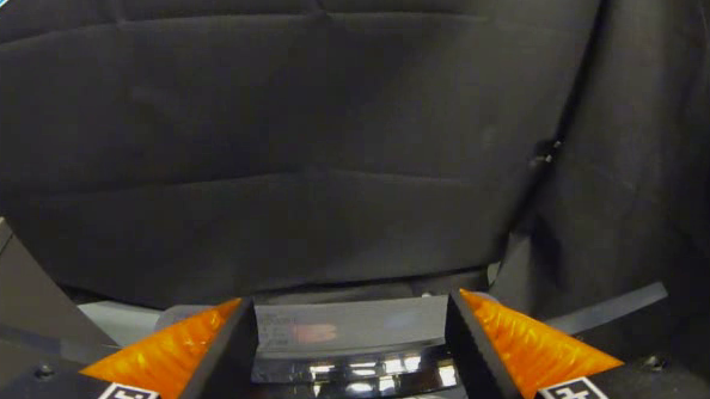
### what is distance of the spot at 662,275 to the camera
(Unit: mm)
The estimated depth of the spot at 662,275 from the camera is 604 mm.

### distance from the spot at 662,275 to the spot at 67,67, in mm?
The estimated distance from the spot at 67,67 to the spot at 662,275 is 1197 mm.

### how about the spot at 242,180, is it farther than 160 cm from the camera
Nope

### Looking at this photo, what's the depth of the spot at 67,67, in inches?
The distance between the lens and the spot at 67,67 is 19.3 in.

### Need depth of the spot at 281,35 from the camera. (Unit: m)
In this image, the depth of the spot at 281,35 is roughly 0.549 m.

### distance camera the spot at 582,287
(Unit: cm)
The distance from the camera to the spot at 582,287 is 80.5 cm.

